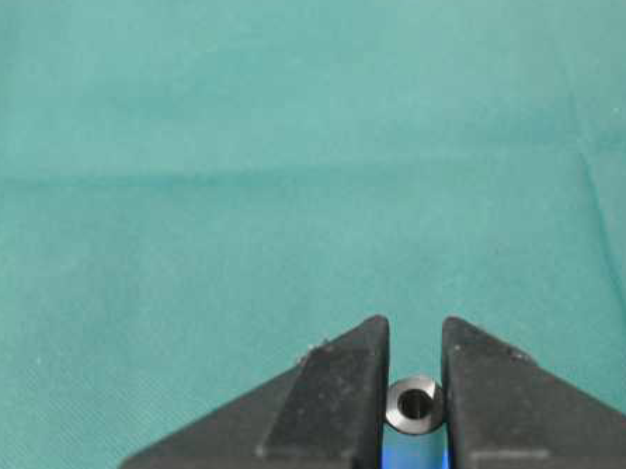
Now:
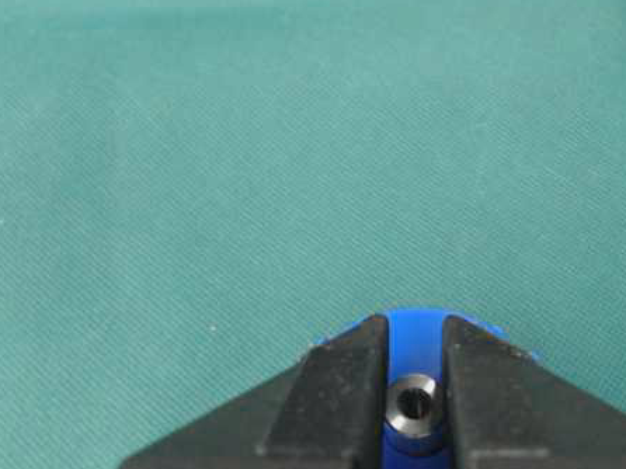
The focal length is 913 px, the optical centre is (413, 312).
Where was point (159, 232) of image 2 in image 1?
[175, 372]
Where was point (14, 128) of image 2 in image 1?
[53, 277]
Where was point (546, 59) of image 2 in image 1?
[512, 222]
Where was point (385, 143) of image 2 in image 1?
[371, 295]
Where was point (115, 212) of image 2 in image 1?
[138, 354]
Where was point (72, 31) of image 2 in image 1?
[104, 191]
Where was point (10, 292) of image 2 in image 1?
[46, 424]
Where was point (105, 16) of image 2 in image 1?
[134, 178]
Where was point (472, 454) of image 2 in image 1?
on the gripper
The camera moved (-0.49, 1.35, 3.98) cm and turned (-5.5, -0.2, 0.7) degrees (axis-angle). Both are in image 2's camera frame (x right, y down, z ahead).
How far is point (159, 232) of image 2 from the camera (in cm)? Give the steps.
Same point in image 1: (175, 372)
Lens distortion: small
With the camera's turn undone = (175, 372) rotated by (5.5, 0.2, -0.7) degrees = (179, 287)
Disparity in y = 287 - 232 = 55 px
Pixels from centre = 287 - 312 = -25 px
Depth = (focal length · move down - pixels from centre · move ahead) / disparity = (913 · 1.35 - (-25) · 3.98) / 55 = (1232.55 - (-99.5)) / 55 = 1332.05 / 55 = 24.2 cm
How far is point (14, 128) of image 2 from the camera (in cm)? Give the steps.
Same point in image 1: (53, 277)
Lens distortion: small
With the camera's turn undone = (53, 277) rotated by (5.5, 0.2, -0.7) degrees = (53, 193)
Disparity in y = 193 - 128 = 65 px
Pixels from centre = 193 - 312 = -119 px
Depth = (focal length · move down - pixels from centre · move ahead) / disparity = (913 · 1.35 - (-119) · 3.98) / 65 = (1232.55 - (-473.62)) / 65 = 1706.17 / 65 = 26.2 cm
